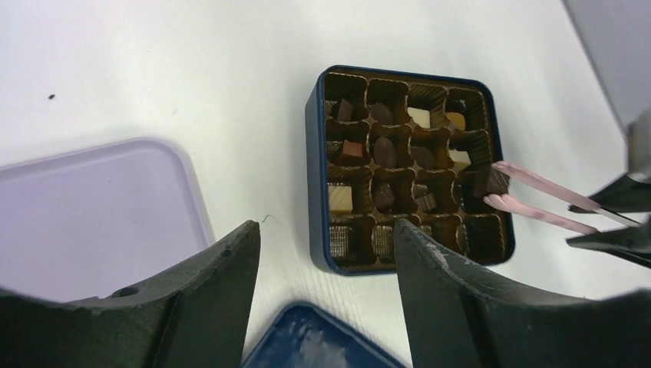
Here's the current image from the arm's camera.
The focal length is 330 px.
Sharing only one half of the picture, right or left, which half would mostly show the brown compartment insert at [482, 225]?
A: right
B: left
Answer: A
Which horizontal direction in the camera image points from the brown compartment insert toward the lid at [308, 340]: right or left?
A: left
B: right
Answer: A
With a gradient filter shading the lower part of the frame, which of the lid or the brown compartment insert receives heavier shading?
A: the brown compartment insert
B: the lid
Answer: B
